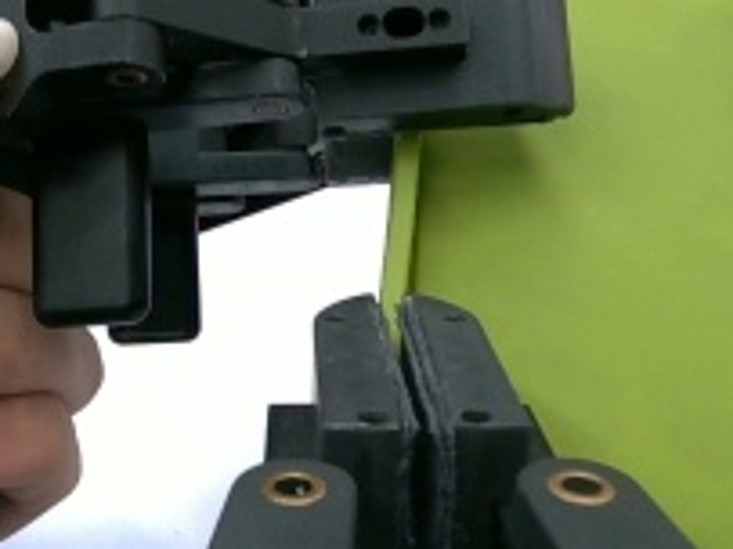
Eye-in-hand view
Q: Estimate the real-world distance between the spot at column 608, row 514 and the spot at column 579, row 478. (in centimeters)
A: About 0.5 cm, straight-line.
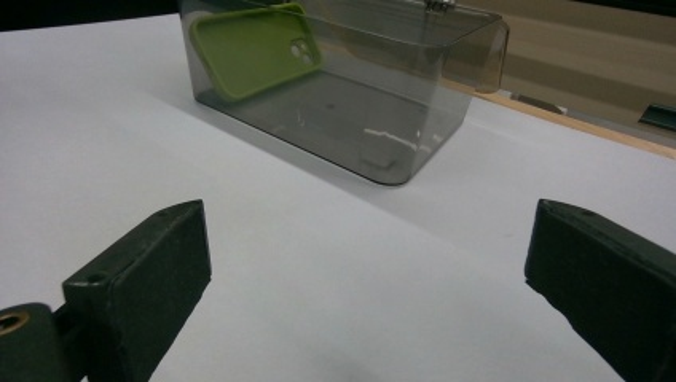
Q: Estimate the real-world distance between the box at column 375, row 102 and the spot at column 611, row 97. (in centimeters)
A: About 134.2 cm, straight-line.
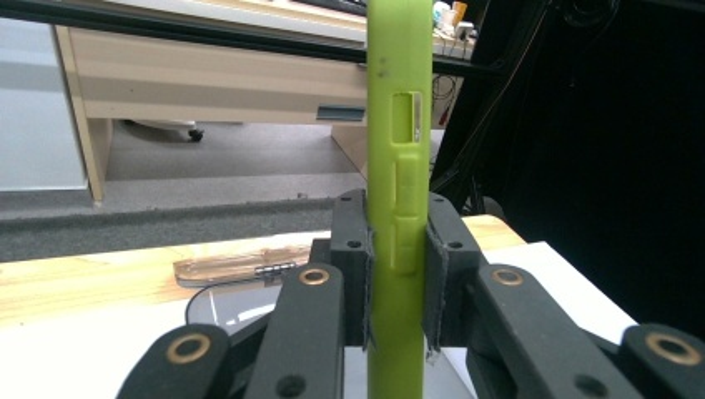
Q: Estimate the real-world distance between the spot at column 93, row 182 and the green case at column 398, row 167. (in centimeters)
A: About 148.5 cm, straight-line.
